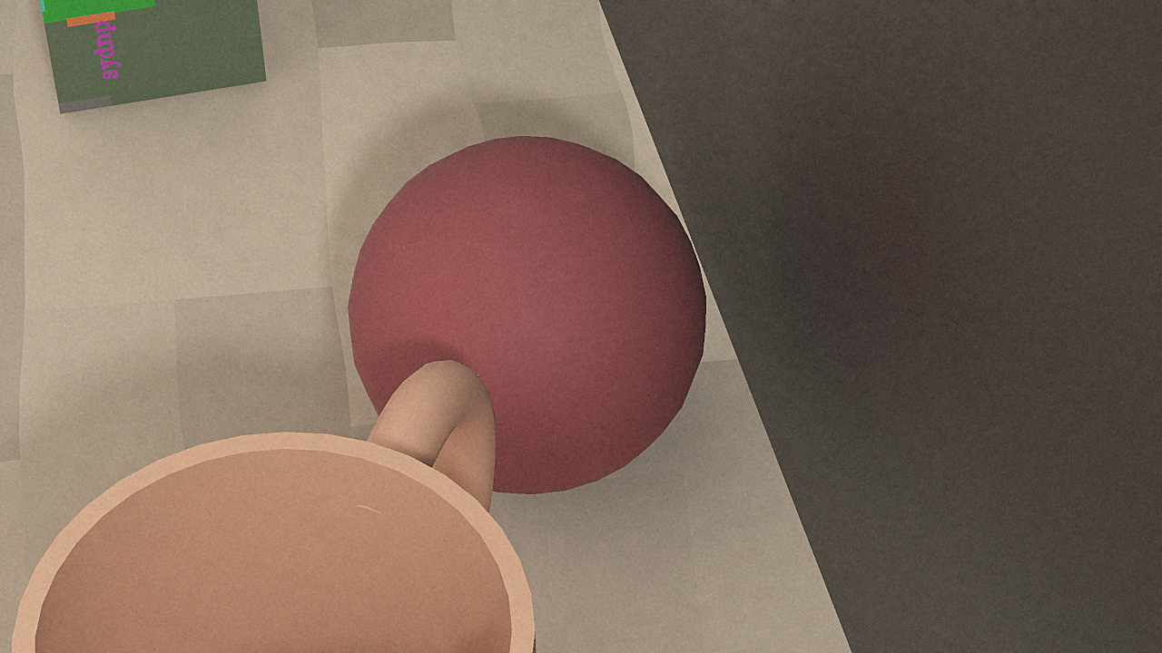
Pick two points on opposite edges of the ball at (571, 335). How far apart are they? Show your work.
Real size: about 5.6 cm
Edges: (382, 211), (680, 407)
Size in pixels = sqrt((680 - 382)^2 + (407 - 211)^2) = 357 px
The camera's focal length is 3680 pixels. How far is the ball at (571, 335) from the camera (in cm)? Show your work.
Depth = focal length * real size / size in pixels = 3680 * 5.6 / 357 = 57.7 cm
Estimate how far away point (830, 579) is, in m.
0.578
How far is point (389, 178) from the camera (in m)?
0.642
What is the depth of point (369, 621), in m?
0.531
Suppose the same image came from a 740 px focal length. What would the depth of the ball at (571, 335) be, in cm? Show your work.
Depth = focal length * real size / size in pixels = 740 * 5.6 / 357 = 11.6 cm
